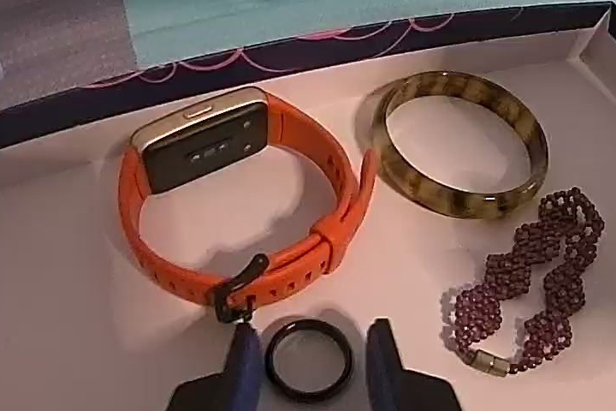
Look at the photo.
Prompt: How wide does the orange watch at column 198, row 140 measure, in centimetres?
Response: 6.6

